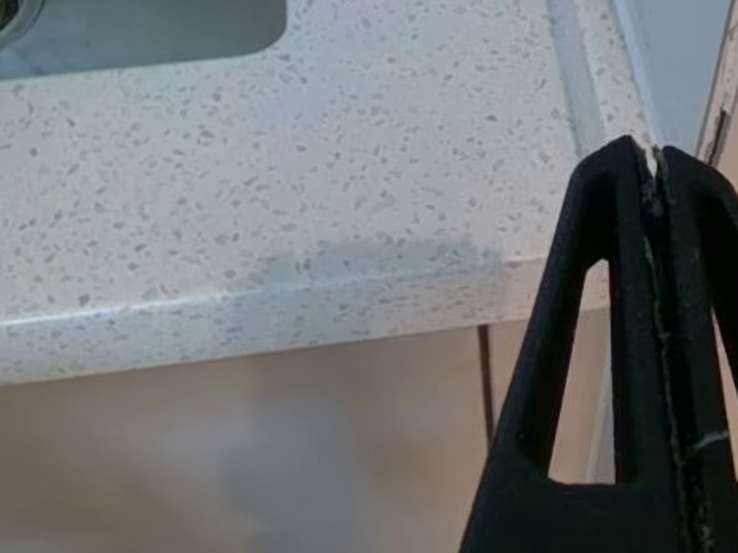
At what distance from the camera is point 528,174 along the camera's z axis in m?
0.339

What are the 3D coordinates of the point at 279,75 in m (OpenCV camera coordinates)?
(-0.030, -0.072, 0.377)

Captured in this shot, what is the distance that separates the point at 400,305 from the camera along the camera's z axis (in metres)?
0.331

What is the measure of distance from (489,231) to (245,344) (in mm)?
86

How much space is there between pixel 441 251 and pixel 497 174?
3.5 centimetres

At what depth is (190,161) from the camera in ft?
1.185

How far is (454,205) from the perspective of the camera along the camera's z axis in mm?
337

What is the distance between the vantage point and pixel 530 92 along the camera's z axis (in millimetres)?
359

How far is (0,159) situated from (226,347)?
0.102m

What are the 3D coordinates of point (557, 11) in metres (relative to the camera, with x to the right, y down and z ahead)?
(0.068, -0.095, 0.363)

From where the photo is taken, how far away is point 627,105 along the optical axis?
12.25 inches

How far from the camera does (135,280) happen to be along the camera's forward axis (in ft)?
1.113

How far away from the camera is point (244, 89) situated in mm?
375

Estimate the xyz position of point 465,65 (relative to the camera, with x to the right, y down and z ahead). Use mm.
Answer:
(35, -76, 368)

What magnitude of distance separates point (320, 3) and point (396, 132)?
0.231 feet

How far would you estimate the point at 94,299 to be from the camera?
0.337m
